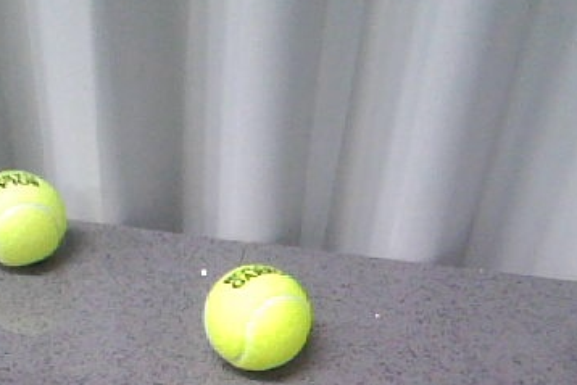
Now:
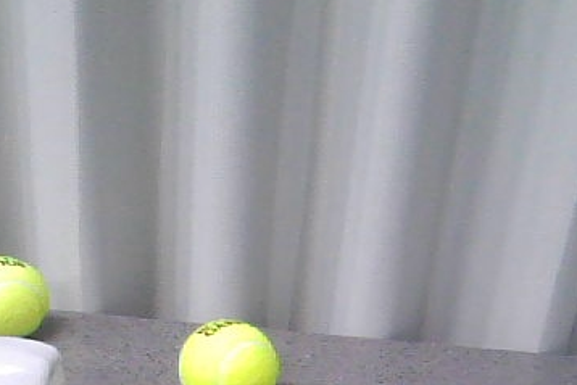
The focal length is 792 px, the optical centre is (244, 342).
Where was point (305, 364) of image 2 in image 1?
[340, 297]
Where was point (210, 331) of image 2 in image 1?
[238, 281]
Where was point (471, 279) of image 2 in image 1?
[529, 199]
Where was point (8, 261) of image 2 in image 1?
[21, 179]
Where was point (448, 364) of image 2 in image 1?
[495, 298]
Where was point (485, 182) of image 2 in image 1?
[558, 93]
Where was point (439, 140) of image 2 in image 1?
[508, 44]
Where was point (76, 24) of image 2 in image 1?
out of view
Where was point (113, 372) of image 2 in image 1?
[136, 306]
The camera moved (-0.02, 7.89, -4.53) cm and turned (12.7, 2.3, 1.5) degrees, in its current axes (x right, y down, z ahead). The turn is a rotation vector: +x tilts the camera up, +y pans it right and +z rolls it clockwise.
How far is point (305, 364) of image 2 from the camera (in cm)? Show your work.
In image 1: (340, 297)
Lens distortion: small
Corrected for the turn = (340, 297) rotated by (-12.7, -2.3, -1.5) degrees = (310, 472)
Shift in y = 472 − 364 = 108 px
Pixels from centre = 472 − 342 = 130 px
Depth = (focal length × move down − pixels from centre × move ahead) / shift = (792 × 7.89 − 130 × (-4.53)) / 108 = (6248.88 − (-588.9)) / 108 = 6837.78 / 108 = 63.3 cm
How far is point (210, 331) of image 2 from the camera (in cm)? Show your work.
In image 1: (238, 281)
Lens distortion: small
Corrected for the turn = (238, 281) rotated by (-12.7, -2.3, -1.5) degrees = (207, 458)
Shift in y = 458 − 331 = 127 px
Pixels from centre = 458 − 342 = 116 px
Depth = (focal length × move down − pixels from centre × move ahead) / shift = (792 × 7.89 − 116 × (-4.53)) / 127 = (6248.88 − (-525.48)) / 127 = 6774.36 / 127 = 53.3 cm
